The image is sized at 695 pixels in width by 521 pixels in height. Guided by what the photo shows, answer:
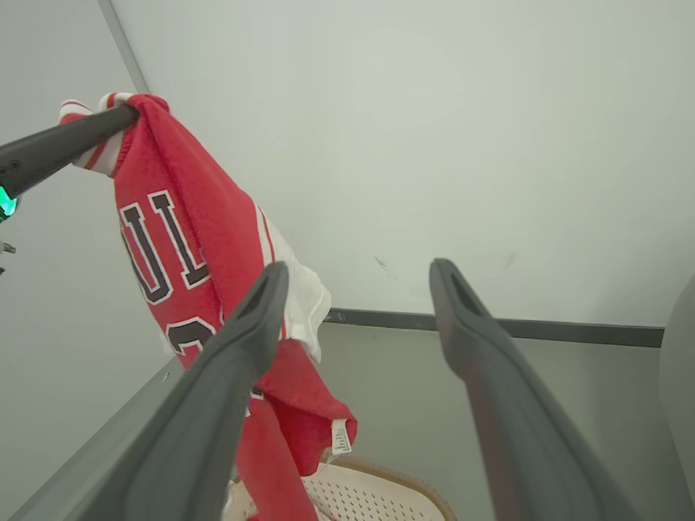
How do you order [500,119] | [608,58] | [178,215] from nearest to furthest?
[178,215] < [608,58] < [500,119]

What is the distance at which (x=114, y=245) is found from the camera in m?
0.74

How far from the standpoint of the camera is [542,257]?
65.3cm

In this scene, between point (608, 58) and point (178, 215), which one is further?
point (608, 58)

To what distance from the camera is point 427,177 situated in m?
0.67

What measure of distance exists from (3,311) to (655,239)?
1058 millimetres

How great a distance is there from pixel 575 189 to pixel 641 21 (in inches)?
8.77

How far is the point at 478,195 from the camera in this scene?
645 mm

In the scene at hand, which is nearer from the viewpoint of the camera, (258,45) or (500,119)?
(500,119)

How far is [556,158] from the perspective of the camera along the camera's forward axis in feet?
1.86

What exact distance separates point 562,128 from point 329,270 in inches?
20.90

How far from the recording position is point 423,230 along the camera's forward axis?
720 mm

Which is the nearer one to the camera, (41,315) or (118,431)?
(41,315)

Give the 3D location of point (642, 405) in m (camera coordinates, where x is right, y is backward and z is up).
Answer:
(0.498, -0.584, -0.244)

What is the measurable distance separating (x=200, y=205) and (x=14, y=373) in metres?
0.64

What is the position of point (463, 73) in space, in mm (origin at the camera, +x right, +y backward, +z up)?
(175, -564, 280)

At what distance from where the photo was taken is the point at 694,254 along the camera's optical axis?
1.804 feet

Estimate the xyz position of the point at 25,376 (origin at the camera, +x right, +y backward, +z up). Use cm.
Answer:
(-55.6, -58.8, -20.0)

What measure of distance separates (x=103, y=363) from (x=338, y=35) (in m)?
0.76

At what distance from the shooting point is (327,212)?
79.2 centimetres

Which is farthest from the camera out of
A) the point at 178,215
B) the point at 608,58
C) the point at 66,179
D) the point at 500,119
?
the point at 66,179

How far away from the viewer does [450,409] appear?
26.34 inches

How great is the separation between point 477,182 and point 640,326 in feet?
1.31
